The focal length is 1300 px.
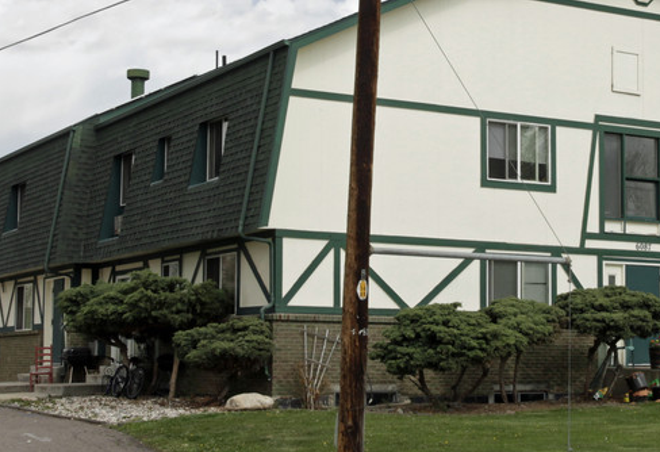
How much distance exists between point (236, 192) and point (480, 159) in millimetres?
5363

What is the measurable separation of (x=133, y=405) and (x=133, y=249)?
4.91 m

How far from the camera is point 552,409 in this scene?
25539 millimetres

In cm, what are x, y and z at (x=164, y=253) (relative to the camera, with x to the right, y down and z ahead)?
(-378, 63, 2990)

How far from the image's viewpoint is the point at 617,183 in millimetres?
29357

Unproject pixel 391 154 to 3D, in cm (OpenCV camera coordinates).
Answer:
(125, -144, 2630)

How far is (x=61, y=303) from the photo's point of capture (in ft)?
90.2

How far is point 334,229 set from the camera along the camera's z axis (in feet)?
84.5

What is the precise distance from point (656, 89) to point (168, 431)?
14.8m

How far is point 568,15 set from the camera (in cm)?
2875

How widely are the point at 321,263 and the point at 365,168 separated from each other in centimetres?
1064

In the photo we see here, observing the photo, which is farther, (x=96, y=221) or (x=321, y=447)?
(x=96, y=221)

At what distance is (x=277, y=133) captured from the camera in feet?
81.1

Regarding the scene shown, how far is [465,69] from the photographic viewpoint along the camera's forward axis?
2728 cm

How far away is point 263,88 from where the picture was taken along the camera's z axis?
25561 millimetres

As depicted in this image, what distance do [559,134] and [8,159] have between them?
17.8 metres

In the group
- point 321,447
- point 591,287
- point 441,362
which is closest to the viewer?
point 321,447

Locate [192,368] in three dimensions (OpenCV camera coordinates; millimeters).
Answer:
(-2914, 3031, 27922)

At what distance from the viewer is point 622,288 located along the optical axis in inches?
1044

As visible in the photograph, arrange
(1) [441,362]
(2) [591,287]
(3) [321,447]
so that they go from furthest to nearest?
(2) [591,287], (1) [441,362], (3) [321,447]

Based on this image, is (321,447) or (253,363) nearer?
(321,447)

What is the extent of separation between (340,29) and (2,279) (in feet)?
57.3

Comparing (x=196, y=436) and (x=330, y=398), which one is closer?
(x=196, y=436)
